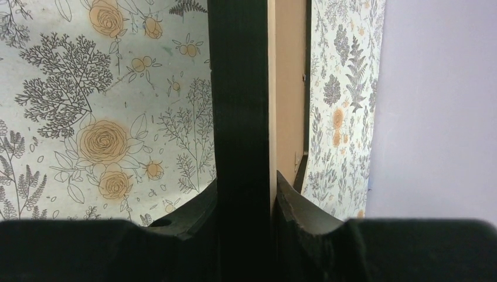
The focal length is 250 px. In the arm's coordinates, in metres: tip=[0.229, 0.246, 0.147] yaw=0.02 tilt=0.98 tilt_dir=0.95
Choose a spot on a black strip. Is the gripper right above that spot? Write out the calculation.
Black strip: pixel (237, 17)
Where the gripper would land: (154, 146)
Error right in the picture ≈ -0.042 m, after correcting for the viewing angle (in raw pixels, the point is right of the landing spot)
Error up in the picture ≈ 0.069 m
Picture right, in the arm's axes = (cos(yaw), sin(yaw)) = (cos(0.02), sin(0.02)) = (1.000, 0.020)
Picture up, in the arm's axes = (-sin(yaw), cos(yaw)) = (-0.020, 1.000)
Move = error right · picture right + error up · picture up = -0.042 · (1.000, 0.020) + 0.069 · (-0.020, 1.000) = (-0.043, 0.068) m
Goal = tip + move = (0.229, 0.246) + (-0.043, 0.068) = (0.186, 0.314) m
Length of the move = √((-0.043)² + 0.068²) = 0.080 m
Lined up (within 0.02 m)? 0.080 ≥ 0.02, so no
